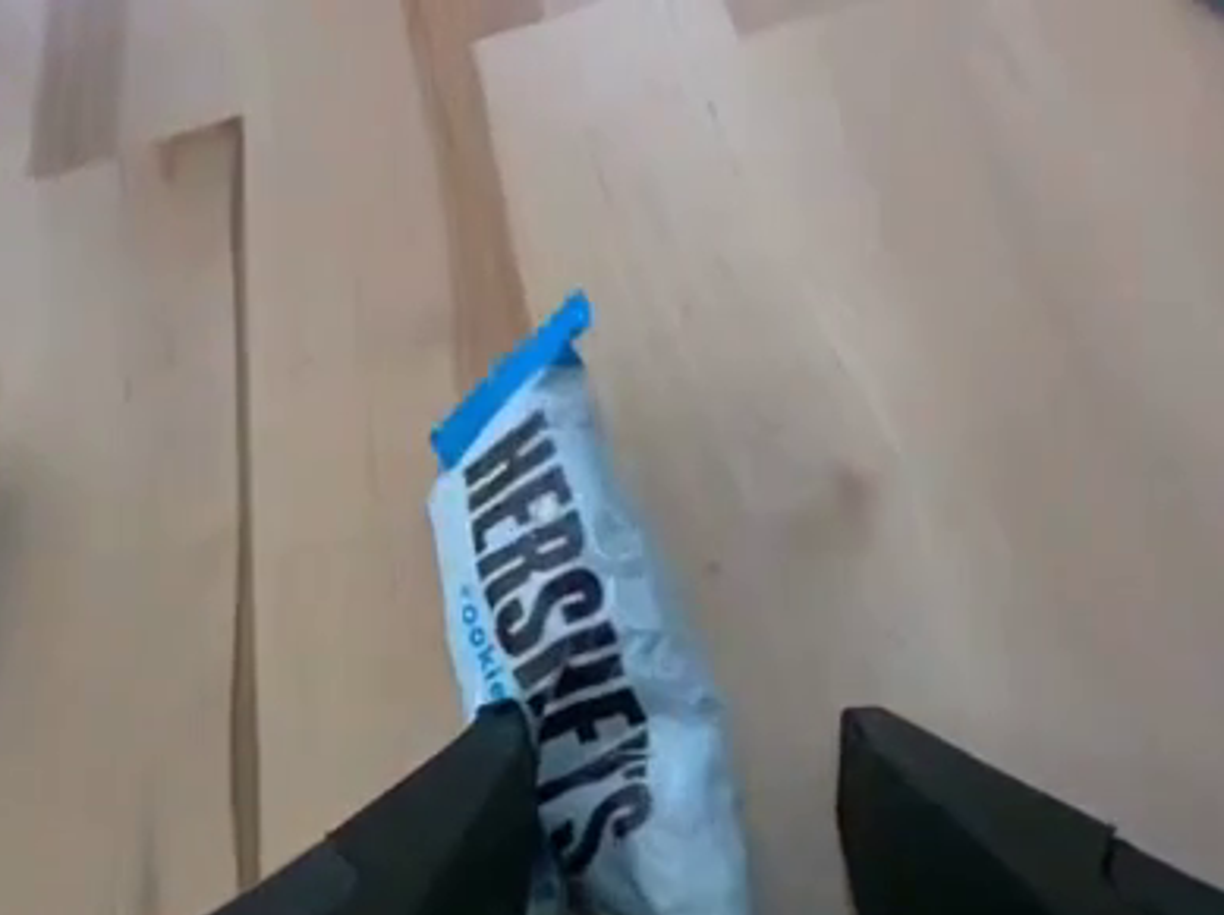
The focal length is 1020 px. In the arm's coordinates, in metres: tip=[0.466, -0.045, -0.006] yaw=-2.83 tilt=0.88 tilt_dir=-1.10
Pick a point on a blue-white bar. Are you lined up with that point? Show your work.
Blue-white bar: at (583, 677)
Where the gripper would land if lowered vertically: (691, 753)
Offset right in the picture ≈ -0.007 m
Offset up in the picture ≈ 0.000 m
Picture right, in the arm's axes = (cos(yaw), sin(yaw)) = (cos(-2.83), sin(-2.83)) = (-0.952, -0.307)
Picture up, in the arm's axes = (-sin(yaw), cos(yaw)) = (0.307, -0.952)
Move = offset right * picture right + offset up * picture up = -0.007 * (-0.952, -0.307) + 0.000 * (0.307, -0.952) = (0.007, 0.002) m
Goal = tip + move = (0.466, -0.045) + (0.007, 0.002) = (0.473, -0.043) m
Distance to move = sqrt(0.007^2 + 0.002^2) = 0.007 m
Lined up (within 0.02 m)? 0.007 < 0.02, so yes
